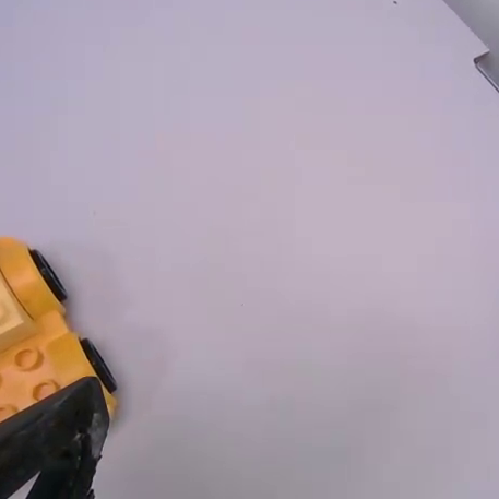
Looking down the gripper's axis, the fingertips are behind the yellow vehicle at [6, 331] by 0.06 m.
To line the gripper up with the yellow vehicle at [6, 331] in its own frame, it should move 0.12 m to the left and 0.03 m down.
